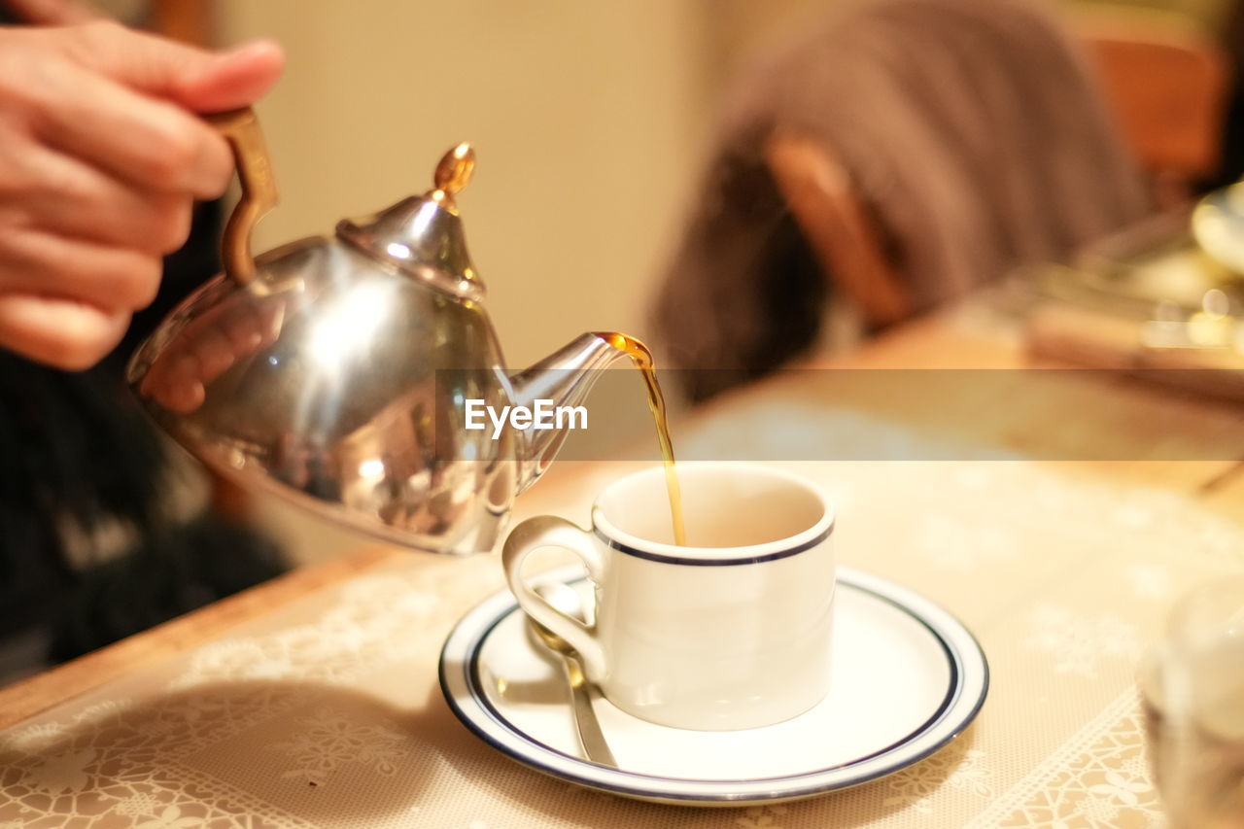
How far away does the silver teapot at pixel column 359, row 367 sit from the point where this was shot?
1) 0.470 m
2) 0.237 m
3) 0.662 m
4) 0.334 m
1
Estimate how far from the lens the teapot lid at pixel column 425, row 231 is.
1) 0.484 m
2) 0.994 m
1
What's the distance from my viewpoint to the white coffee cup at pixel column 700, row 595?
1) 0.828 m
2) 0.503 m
2
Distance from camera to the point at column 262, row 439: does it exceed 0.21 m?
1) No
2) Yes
2
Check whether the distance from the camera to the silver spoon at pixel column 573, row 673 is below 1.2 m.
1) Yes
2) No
1
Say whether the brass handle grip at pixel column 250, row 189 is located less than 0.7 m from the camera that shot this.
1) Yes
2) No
1
